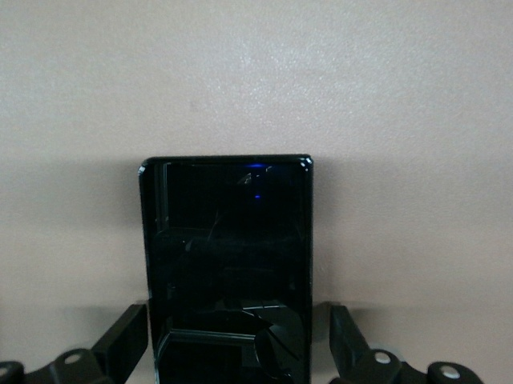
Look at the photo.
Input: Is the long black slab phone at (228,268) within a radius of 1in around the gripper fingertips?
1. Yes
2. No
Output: 2.
